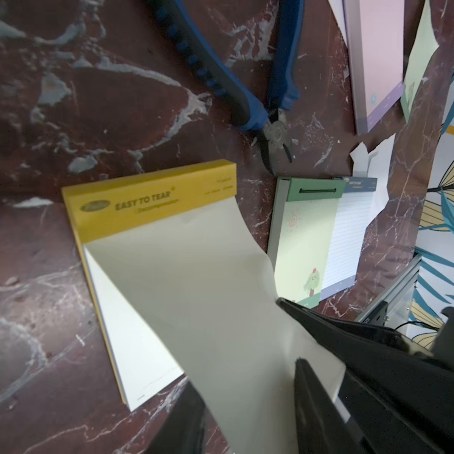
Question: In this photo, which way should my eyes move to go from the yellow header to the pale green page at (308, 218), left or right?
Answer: Right.

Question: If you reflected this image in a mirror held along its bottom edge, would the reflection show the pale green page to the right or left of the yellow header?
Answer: Right.

